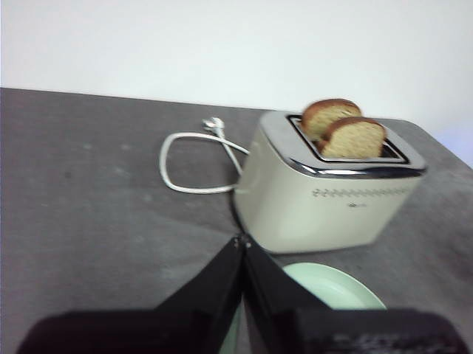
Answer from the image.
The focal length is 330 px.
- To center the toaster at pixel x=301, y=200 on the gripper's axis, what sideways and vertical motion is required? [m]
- 0.077m right / 0.111m down
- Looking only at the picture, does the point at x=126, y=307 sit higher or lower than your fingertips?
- lower
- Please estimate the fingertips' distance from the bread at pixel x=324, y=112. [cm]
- 38.2cm
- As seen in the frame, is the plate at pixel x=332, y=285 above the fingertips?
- no
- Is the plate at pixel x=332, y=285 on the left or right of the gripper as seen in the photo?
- right
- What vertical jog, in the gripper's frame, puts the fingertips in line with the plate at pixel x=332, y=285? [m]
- 0.245m down
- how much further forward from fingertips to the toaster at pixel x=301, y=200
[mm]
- 285mm
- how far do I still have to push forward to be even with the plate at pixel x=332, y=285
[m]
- 0.285m
